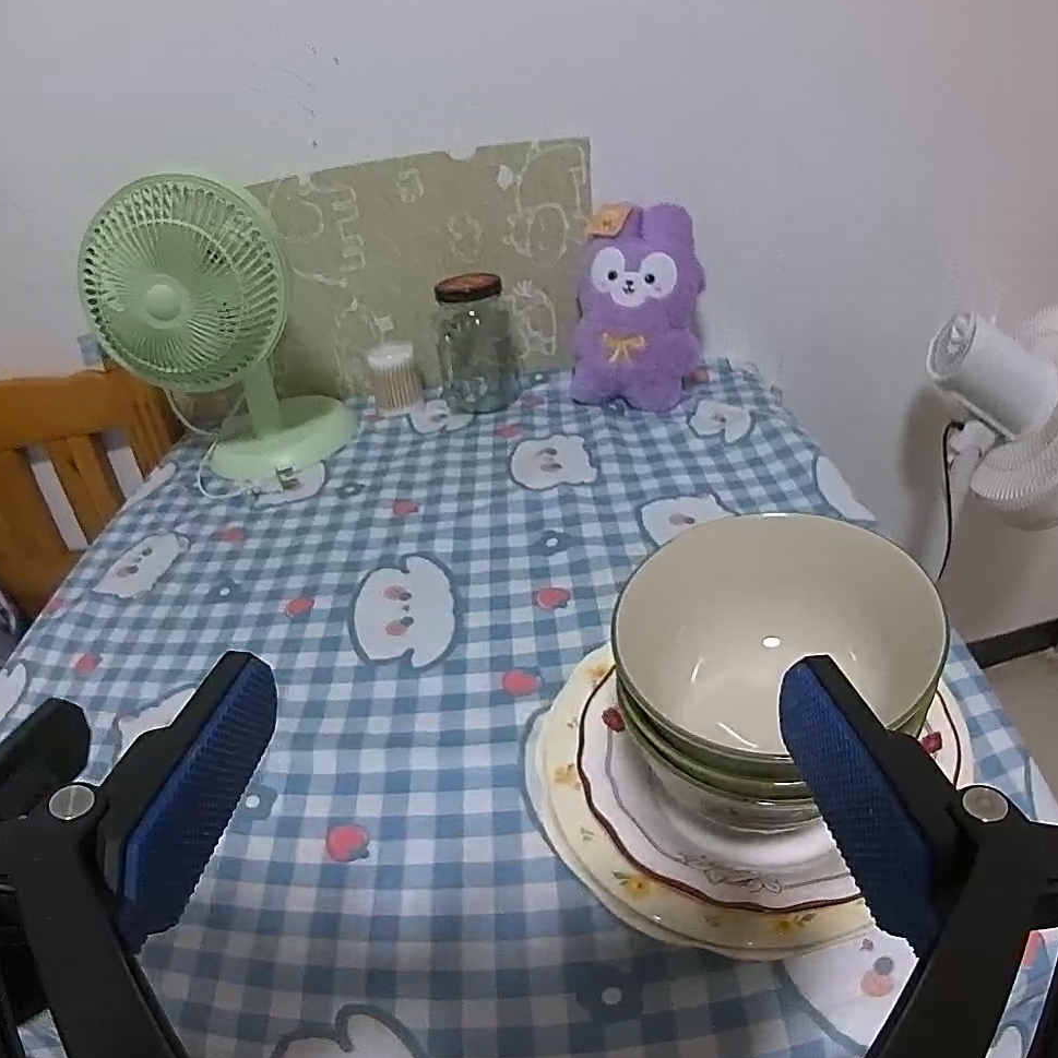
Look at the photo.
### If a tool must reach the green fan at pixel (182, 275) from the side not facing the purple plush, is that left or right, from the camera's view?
left

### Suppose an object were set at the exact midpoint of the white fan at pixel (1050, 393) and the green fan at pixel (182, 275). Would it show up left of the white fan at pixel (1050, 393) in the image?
yes

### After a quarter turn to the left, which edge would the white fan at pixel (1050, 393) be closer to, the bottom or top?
top

